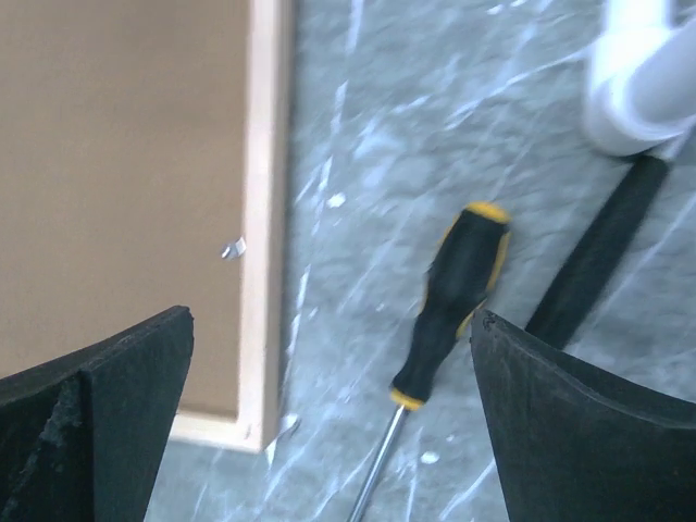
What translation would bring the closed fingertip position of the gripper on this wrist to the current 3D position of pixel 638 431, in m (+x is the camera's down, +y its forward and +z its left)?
(0.004, -0.088, -0.044)

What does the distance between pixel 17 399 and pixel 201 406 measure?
0.203 m

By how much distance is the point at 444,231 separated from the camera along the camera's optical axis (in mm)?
238

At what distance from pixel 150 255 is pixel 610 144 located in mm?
244

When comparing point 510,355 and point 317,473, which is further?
point 317,473

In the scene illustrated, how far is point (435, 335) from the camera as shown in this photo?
0.721 feet

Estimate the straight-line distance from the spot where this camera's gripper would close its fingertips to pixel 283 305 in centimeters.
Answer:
11.5

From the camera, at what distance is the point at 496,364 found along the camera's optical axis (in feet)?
0.398

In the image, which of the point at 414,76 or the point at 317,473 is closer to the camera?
the point at 414,76

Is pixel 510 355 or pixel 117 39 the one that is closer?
pixel 510 355

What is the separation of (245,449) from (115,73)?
22.9 centimetres

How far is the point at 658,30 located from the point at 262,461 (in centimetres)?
28.0

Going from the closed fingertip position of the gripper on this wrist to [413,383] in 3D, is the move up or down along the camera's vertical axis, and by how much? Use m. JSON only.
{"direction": "down", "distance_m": 0.041}

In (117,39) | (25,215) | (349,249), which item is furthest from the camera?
(25,215)

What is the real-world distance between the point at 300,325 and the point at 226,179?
91mm

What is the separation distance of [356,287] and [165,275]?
114 millimetres

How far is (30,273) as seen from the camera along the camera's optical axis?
0.979ft

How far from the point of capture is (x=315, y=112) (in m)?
0.251

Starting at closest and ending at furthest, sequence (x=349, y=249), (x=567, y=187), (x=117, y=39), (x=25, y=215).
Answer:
(x=567, y=187) < (x=349, y=249) < (x=117, y=39) < (x=25, y=215)

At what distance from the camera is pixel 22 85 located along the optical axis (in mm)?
294

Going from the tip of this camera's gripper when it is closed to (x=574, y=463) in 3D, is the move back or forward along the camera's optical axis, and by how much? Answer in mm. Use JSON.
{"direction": "back", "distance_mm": 70}

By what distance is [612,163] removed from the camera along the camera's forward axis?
21.9cm

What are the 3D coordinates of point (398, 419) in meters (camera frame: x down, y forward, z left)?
(0.082, 0.245, -0.026)

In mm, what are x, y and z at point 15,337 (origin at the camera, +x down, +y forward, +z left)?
(50, 304, 216)

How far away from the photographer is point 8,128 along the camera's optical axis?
298 mm

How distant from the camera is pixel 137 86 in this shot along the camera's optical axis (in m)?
0.275

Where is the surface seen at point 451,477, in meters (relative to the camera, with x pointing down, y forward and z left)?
(0.112, 0.242, -0.053)
